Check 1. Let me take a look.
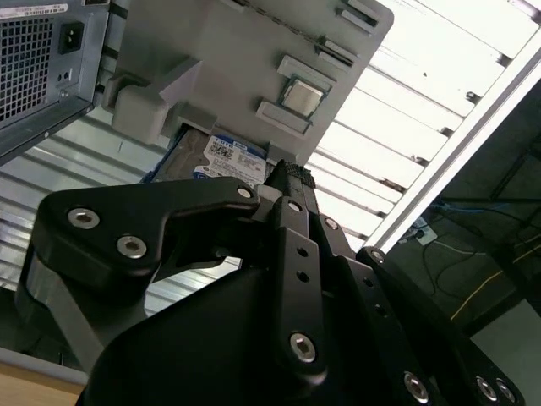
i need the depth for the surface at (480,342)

65.7 inches

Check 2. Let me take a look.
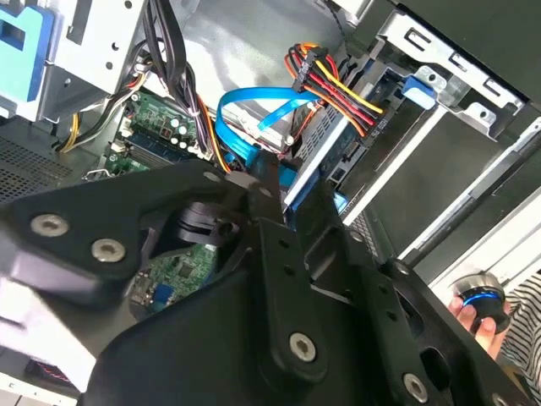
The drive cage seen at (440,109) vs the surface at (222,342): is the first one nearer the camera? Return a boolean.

false

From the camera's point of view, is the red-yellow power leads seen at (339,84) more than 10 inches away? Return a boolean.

false

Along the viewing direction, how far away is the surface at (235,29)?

11.8 inches

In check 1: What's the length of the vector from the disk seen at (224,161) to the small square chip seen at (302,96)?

4.0 inches

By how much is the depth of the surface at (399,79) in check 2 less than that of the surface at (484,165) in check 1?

42.3 inches

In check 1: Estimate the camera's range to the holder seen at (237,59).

12.6 inches

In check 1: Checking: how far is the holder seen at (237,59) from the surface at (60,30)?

5.8 inches

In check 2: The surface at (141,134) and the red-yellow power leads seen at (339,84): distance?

8.7 inches

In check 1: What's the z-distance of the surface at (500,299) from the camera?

63.6 inches

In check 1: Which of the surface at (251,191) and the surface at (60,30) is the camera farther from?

the surface at (60,30)

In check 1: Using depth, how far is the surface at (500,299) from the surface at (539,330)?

7.8 inches

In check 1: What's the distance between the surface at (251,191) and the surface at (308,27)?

9.6 inches

